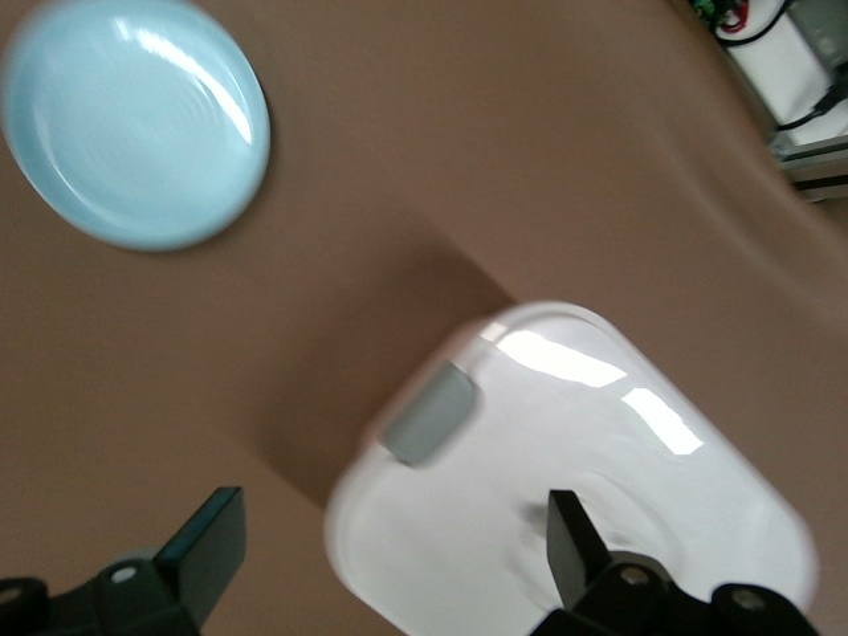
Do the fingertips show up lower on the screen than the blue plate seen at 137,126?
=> Yes.
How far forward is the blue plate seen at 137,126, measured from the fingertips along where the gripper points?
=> Approx. 25.1cm.
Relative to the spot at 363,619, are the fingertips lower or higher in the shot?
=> Higher.
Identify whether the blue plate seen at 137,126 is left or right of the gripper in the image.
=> Left!
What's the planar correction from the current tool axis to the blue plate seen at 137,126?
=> 21.7cm left, 19.5cm up.
